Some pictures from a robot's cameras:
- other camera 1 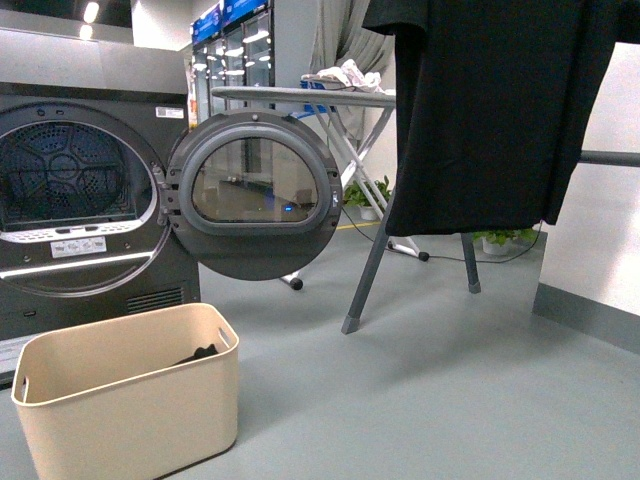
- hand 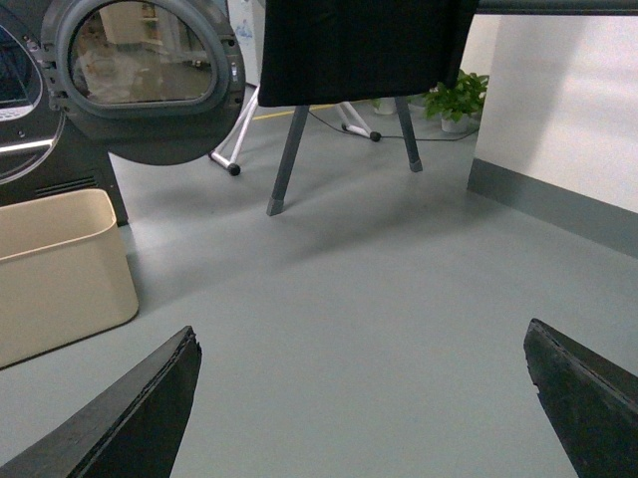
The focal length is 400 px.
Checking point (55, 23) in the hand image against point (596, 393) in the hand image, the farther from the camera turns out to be point (55, 23) in the hand image.
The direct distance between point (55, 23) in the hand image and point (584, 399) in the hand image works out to 39.5 inches.
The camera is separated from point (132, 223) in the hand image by 51.9 inches.
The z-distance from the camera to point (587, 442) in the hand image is 3.1 inches.
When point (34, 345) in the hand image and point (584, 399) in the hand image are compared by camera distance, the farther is point (34, 345) in the hand image.
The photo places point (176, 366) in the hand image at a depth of 3.4 inches.
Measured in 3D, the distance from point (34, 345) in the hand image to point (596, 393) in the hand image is 36.6 inches.
